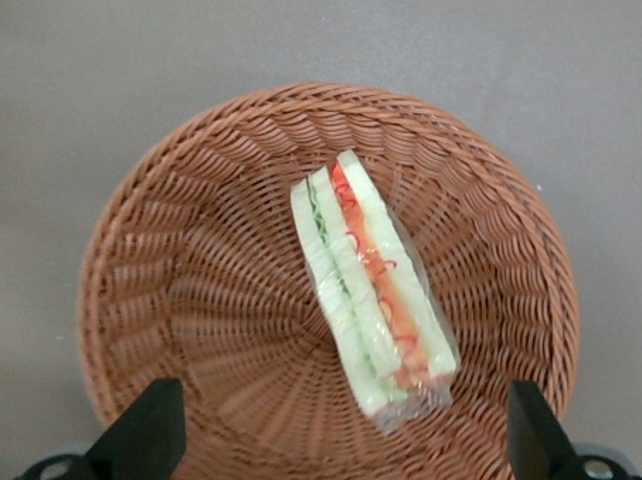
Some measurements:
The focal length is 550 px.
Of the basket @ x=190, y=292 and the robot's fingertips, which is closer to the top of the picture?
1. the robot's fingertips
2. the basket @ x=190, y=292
2

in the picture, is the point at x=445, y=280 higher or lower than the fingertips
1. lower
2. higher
2

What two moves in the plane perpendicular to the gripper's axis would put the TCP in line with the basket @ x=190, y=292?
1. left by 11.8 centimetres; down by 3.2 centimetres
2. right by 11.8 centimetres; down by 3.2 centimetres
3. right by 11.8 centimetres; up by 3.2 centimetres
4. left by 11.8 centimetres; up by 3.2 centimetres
1

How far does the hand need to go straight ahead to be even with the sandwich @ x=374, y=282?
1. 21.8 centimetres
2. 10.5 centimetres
2

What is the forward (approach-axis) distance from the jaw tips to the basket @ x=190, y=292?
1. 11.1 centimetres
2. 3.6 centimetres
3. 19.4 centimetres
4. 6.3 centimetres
3

